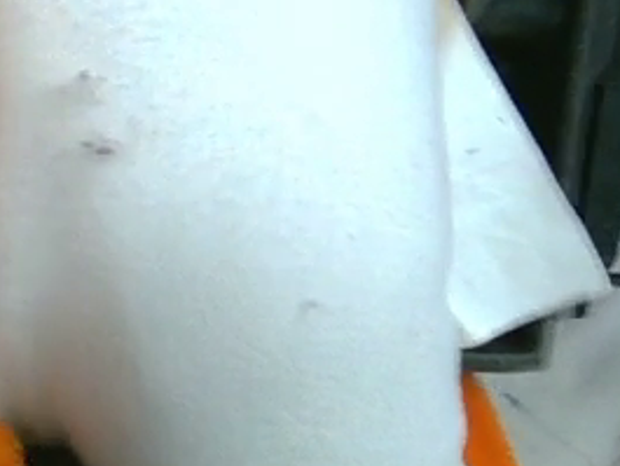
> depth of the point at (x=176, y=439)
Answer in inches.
4.7 in.
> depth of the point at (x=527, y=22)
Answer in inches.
7.5 in.
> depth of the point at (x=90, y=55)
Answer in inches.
4.2 in.
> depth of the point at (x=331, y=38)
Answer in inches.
4.7 in.
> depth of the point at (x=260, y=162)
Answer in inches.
4.6 in.
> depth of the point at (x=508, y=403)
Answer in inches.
14.5 in.
